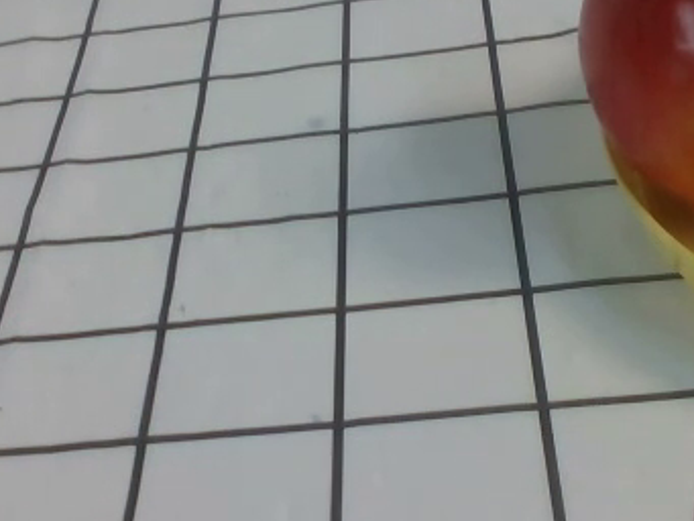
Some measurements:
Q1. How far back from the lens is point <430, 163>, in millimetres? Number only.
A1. 365

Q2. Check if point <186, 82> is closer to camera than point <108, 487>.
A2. nope

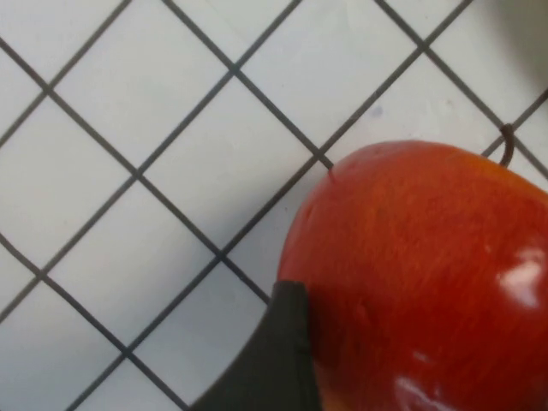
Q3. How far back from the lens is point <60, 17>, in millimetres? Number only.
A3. 169

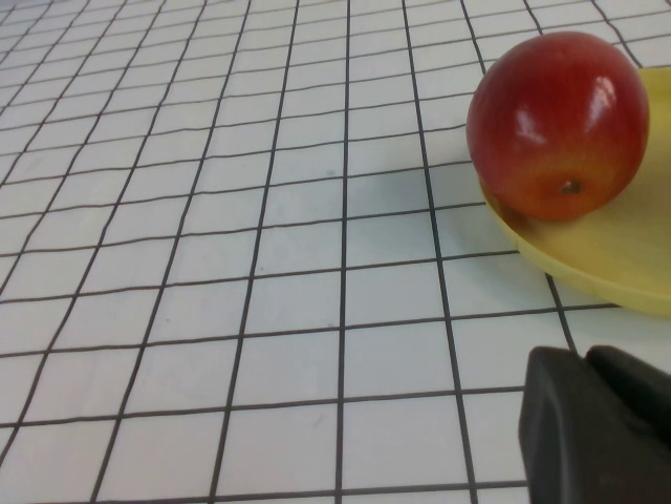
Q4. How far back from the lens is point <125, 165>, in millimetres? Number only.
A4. 438

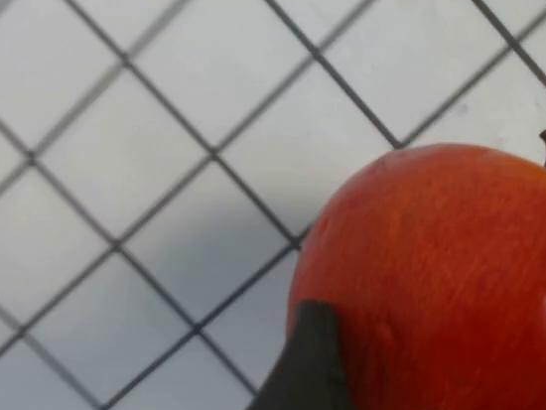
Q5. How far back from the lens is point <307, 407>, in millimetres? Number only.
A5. 74

